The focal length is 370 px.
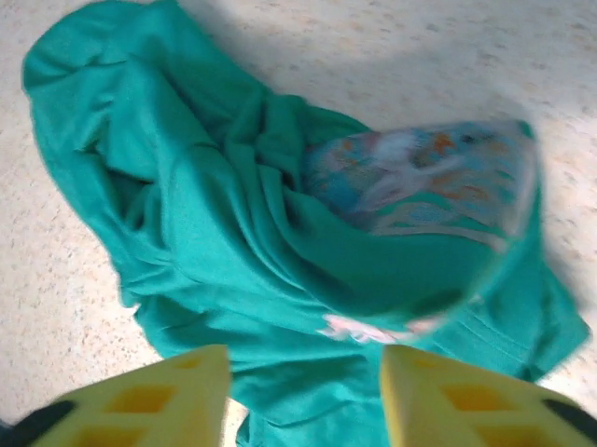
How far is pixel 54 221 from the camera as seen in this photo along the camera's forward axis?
321 millimetres

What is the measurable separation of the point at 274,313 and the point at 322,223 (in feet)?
0.179

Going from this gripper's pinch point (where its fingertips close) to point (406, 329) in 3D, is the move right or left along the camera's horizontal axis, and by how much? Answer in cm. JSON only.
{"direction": "right", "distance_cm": 3.2}

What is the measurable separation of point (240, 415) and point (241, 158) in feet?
0.670

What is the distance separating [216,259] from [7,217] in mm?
328

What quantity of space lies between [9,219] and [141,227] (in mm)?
252

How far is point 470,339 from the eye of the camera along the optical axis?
14.9cm

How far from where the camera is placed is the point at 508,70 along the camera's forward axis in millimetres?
162

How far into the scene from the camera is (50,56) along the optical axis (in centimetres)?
25.7

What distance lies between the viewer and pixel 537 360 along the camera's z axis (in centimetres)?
15.5

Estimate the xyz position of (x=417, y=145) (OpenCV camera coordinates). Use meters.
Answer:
(0.051, -0.036, 0.159)

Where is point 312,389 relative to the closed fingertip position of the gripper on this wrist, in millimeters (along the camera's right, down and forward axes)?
(6, 52, 100)

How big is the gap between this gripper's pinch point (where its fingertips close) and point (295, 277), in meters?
0.034

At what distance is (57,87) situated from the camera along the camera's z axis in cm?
25.9

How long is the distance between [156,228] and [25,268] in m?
0.264

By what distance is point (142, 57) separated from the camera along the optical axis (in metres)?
0.203

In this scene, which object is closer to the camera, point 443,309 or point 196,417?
point 196,417

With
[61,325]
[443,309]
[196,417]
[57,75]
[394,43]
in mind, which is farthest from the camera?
[61,325]

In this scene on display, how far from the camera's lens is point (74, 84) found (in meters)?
0.252

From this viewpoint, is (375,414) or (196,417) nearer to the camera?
(196,417)

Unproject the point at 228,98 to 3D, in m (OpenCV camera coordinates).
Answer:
(-0.038, -0.068, 0.191)

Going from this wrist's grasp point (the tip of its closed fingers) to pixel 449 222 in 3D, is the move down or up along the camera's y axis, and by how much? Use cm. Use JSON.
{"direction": "up", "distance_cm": 3.6}

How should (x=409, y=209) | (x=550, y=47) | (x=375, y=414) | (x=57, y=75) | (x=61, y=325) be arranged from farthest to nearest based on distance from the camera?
1. (x=61, y=325)
2. (x=57, y=75)
3. (x=375, y=414)
4. (x=550, y=47)
5. (x=409, y=209)

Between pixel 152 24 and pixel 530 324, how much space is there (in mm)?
244

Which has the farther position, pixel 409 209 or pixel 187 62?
pixel 187 62

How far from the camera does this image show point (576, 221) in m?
0.161

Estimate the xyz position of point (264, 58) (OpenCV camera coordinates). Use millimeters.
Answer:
(-20, -98, 210)
